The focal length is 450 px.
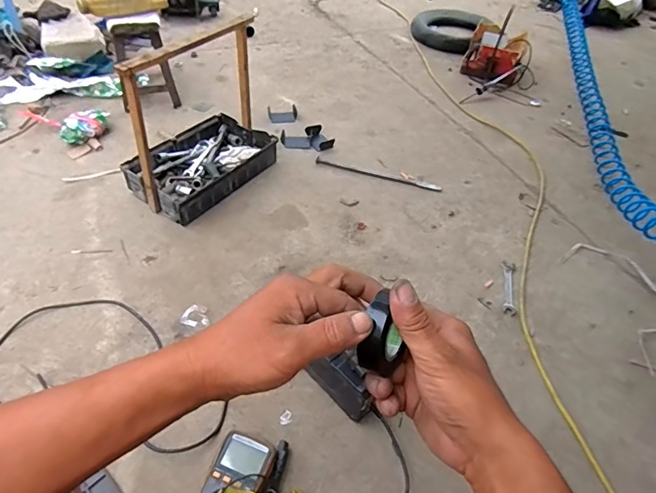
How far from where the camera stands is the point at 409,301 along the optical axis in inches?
12.25

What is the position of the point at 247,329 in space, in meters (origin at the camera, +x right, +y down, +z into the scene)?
(-0.051, 0.053, 0.284)

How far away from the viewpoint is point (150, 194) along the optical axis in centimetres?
98.0

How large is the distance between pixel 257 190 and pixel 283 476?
0.644 m

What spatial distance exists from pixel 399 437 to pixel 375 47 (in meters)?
1.331

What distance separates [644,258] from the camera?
3.284 ft

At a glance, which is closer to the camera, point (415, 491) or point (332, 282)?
point (332, 282)

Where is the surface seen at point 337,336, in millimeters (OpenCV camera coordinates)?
(6, 60, 296)

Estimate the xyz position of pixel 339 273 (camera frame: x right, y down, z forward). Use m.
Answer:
(0.009, 0.022, 0.355)

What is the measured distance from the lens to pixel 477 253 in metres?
1.017

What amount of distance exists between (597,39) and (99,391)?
195.7 cm

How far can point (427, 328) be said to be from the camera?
12.14 inches

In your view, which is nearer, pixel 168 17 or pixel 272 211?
pixel 272 211

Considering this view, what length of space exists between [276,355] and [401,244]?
0.774 meters

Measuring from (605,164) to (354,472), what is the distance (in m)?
1.002

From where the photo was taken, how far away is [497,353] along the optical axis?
879mm

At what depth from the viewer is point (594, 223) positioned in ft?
3.538

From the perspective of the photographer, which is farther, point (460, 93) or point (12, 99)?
point (460, 93)

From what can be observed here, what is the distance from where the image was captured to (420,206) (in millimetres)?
1102

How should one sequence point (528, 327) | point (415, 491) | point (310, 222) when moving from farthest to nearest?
1. point (310, 222)
2. point (528, 327)
3. point (415, 491)

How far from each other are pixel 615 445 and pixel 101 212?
3.621 ft

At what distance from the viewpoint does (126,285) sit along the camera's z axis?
89.2 centimetres

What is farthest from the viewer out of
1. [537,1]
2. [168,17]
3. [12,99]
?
[537,1]
